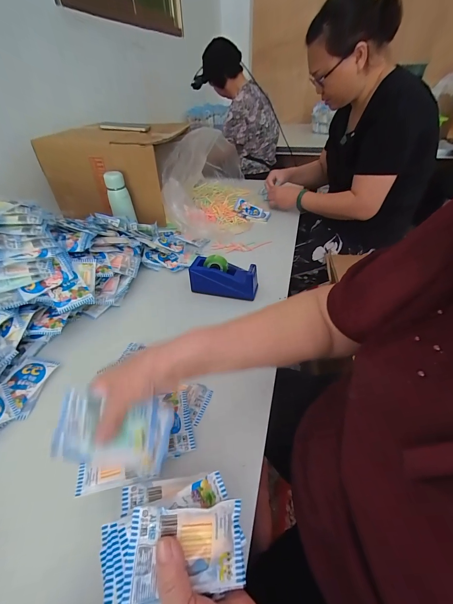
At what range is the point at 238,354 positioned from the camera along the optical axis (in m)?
0.351

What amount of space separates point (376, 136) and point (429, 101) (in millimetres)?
124

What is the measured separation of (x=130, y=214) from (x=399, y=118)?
2.595 feet

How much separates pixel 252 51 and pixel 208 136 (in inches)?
47.68

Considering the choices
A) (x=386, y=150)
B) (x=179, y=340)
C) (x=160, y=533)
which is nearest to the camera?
(x=160, y=533)

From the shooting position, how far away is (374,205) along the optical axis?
77.5cm

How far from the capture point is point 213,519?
247mm

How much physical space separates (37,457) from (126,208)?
2.135 feet

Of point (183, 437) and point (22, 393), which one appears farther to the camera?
point (22, 393)

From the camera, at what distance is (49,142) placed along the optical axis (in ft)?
2.481

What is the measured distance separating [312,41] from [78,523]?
110.0 centimetres

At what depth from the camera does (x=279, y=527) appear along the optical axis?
2.597 ft

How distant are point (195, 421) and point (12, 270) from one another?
1.438 ft

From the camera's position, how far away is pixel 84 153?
77.9cm

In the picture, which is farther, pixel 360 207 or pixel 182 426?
pixel 360 207

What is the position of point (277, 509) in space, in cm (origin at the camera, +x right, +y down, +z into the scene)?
(16.1, 64.7, 83.0)

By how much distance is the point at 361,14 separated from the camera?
639mm

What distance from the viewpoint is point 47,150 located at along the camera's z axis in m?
0.779

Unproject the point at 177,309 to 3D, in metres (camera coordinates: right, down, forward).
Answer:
(-0.125, 0.019, 0.669)

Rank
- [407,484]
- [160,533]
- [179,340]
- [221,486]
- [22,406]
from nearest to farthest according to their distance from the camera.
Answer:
[407,484] → [160,533] → [221,486] → [179,340] → [22,406]

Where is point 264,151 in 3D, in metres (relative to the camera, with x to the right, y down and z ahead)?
(0.215, -0.843, 1.492)

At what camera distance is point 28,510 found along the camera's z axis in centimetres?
35.2

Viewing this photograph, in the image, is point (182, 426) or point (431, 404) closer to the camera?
point (431, 404)
